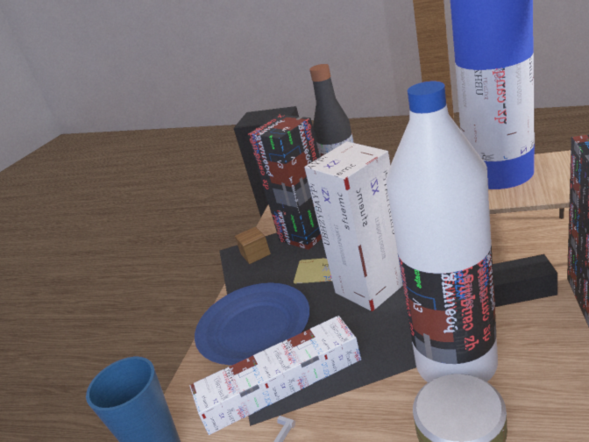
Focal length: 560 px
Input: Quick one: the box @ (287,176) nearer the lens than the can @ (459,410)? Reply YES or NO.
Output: NO
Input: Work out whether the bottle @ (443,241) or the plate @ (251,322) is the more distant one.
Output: plate
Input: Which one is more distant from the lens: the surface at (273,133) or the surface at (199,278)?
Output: surface at (199,278)
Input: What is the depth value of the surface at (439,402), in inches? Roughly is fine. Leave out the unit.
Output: 20
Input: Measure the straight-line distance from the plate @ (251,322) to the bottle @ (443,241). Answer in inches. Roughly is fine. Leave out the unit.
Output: 13
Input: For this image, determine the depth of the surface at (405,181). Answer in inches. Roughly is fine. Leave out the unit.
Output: 18
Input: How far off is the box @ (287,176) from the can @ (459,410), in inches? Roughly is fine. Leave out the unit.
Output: 16
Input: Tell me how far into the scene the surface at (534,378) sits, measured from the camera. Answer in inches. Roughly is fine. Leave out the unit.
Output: 22
